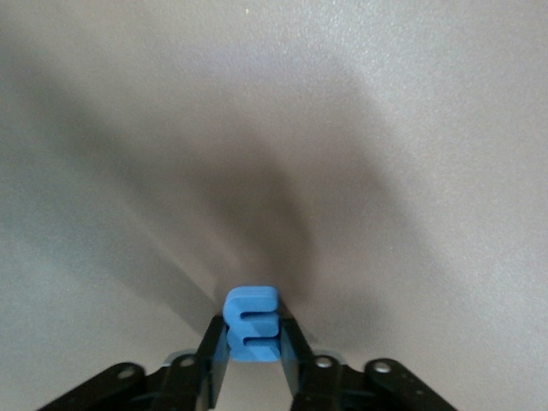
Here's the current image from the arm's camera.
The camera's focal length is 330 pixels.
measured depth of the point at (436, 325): 15.0 centimetres
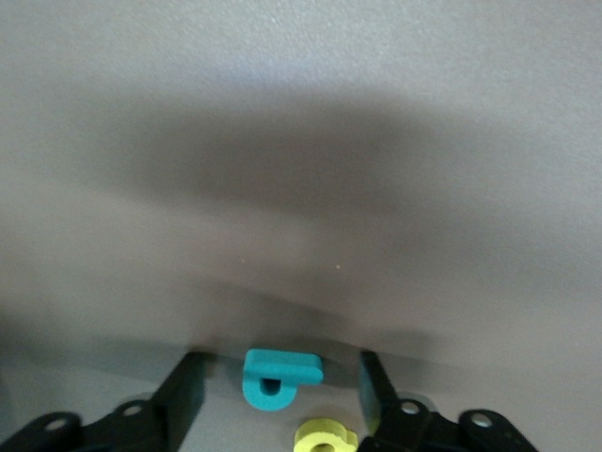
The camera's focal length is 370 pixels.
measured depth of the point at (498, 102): 11.2 centimetres
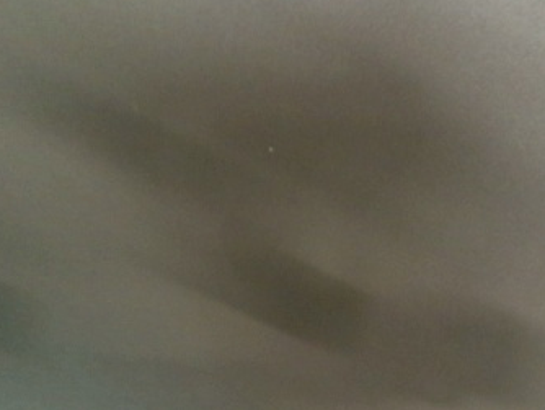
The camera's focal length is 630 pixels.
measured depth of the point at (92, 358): 19.1 centimetres
